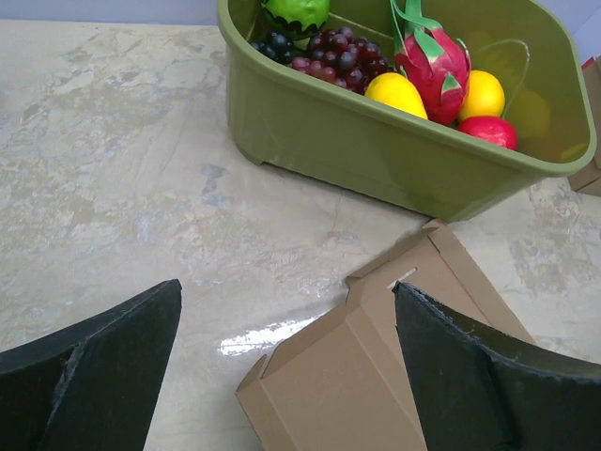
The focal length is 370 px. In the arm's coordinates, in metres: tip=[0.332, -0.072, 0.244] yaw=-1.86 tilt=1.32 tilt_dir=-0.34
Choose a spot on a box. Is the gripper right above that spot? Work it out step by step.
Box: at (293, 121)
Where the gripper would land: (241, 362)
Error right in the picture ~ 0.023 m
Error up in the picture ~ 0.200 m
Picture right, in the arm's axes = (cos(yaw), sin(yaw)) = (cos(-1.86), sin(-1.86)) = (-0.285, -0.958)
Picture up, in the arm's axes = (-sin(yaw), cos(yaw)) = (0.958, -0.285)
Move = error right * picture right + error up * picture up = 0.023 * (-0.285, -0.958) + 0.200 * (0.958, -0.285) = (0.185, -0.079) m
Goal = tip + move = (0.332, -0.072) + (0.185, -0.079) = (0.517, -0.151) m
Distance to move = sqrt(0.185**2 + (-0.079)**2) = 0.201 m
Lined up (within 0.02 m)? 0.201 >= 0.02, so no
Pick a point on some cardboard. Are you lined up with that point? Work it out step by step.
Cardboard: at (332, 390)
Where the gripper would land: (241, 362)
Error right in the picture ~ 0.090 m
Error up in the picture ~ -0.023 m
Picture right, in the arm's axes = (cos(yaw), sin(yaw)) = (cos(-1.86), sin(-1.86)) = (-0.285, -0.958)
Picture up, in the arm's axes = (-sin(yaw), cos(yaw)) = (0.958, -0.285)
Move = error right * picture right + error up * picture up = 0.090 * (-0.285, -0.958) + (-0.023) * (0.958, -0.285) = (-0.048, -0.080) m
Goal = tip + move = (0.332, -0.072) + (-0.048, -0.080) = (0.284, -0.152) m
Distance to move = sqrt((-0.048)**2 + (-0.080)**2) = 0.093 m
Lined up (within 0.02 m)? 0.093 >= 0.02, so no
